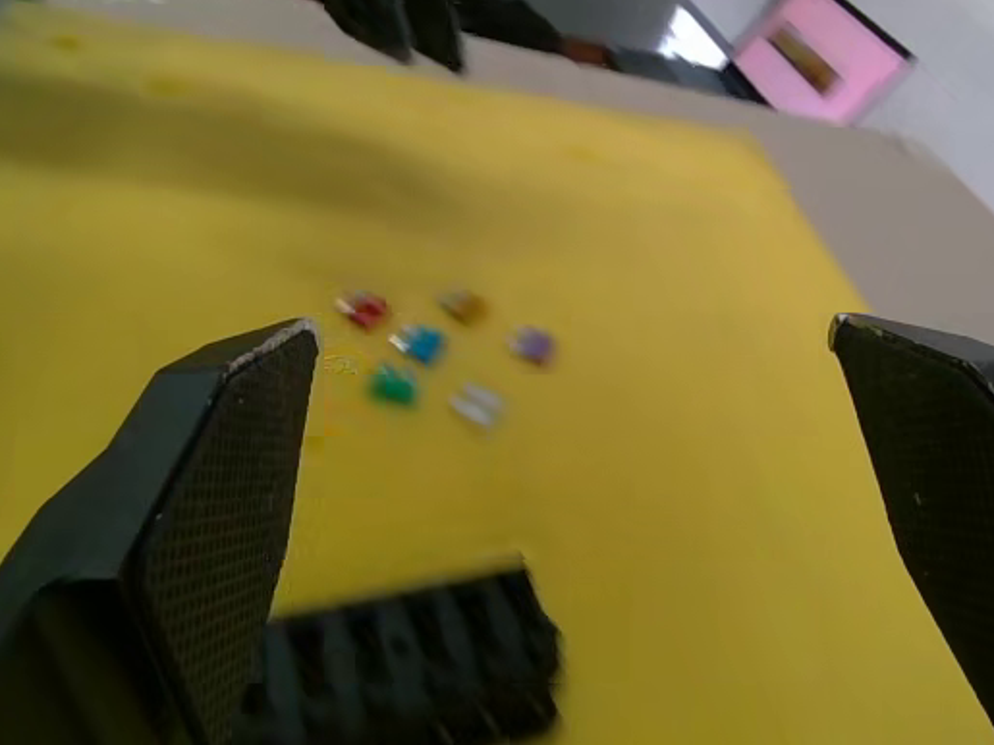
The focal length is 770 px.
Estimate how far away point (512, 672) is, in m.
0.209
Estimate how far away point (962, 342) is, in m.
0.081
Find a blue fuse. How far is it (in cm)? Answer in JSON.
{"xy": [421, 344], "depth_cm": 32.3}
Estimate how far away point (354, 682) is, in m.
0.196
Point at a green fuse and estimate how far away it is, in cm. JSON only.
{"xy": [390, 383], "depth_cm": 30.2}
